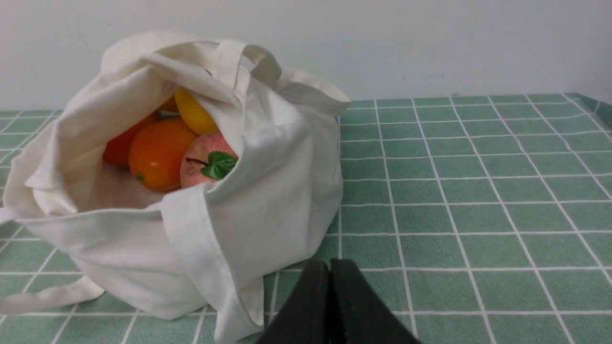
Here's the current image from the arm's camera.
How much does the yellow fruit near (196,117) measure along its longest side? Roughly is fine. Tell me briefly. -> Best guess, 42 mm.
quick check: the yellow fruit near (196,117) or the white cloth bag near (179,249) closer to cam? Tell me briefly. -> the white cloth bag
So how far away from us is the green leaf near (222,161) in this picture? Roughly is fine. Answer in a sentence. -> It's about 342 mm away.
